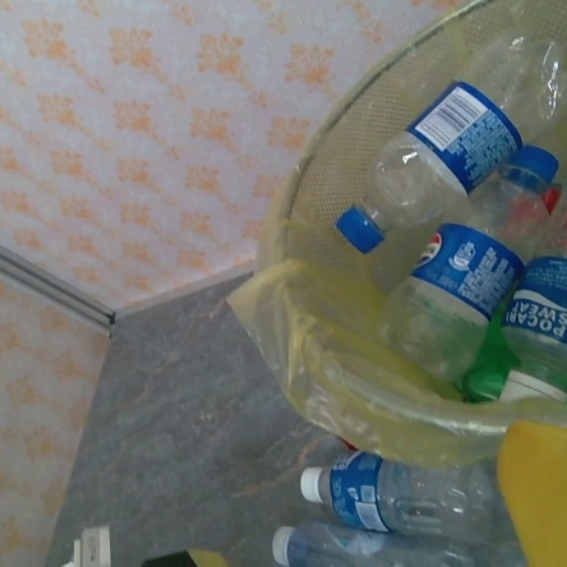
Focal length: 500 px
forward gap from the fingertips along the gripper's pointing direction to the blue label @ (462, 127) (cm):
21.9
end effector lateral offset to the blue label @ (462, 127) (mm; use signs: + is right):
122
